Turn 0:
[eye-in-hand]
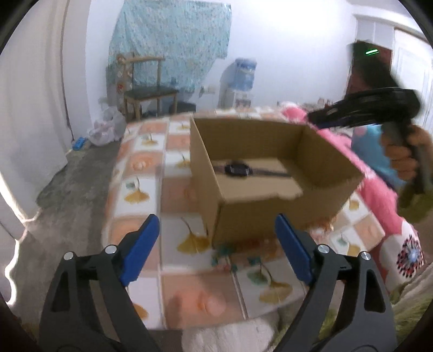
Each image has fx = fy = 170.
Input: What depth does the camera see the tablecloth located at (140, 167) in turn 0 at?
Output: approx. 34 cm
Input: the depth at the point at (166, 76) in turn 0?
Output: approx. 154 cm
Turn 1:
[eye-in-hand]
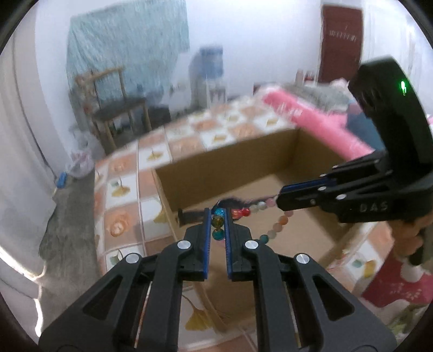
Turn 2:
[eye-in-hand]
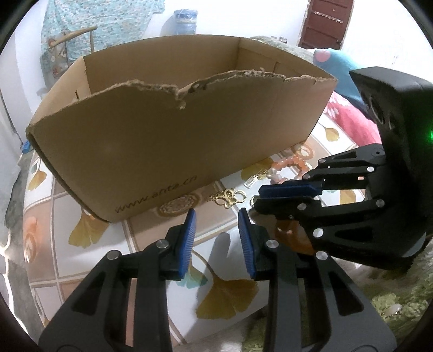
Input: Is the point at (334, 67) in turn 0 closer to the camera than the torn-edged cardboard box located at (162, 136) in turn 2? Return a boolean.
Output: false
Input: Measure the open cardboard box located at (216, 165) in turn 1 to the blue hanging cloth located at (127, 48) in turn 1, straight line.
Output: approx. 167 cm
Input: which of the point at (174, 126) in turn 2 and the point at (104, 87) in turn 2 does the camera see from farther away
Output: the point at (104, 87) in turn 2
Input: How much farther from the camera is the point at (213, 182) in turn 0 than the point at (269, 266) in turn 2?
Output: 11 cm
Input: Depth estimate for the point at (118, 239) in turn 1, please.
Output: approx. 25 cm
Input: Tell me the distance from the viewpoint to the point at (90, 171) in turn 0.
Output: approx. 89 cm
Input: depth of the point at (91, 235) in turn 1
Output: approx. 67 cm
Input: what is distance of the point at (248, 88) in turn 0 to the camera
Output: approx. 166 cm
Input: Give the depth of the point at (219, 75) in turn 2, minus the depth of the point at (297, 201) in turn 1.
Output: -6 cm
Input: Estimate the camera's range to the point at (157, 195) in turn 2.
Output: approx. 13 cm
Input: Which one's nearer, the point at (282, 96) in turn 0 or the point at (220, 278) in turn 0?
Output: the point at (220, 278) in turn 0
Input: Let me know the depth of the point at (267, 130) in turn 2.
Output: approx. 14 cm
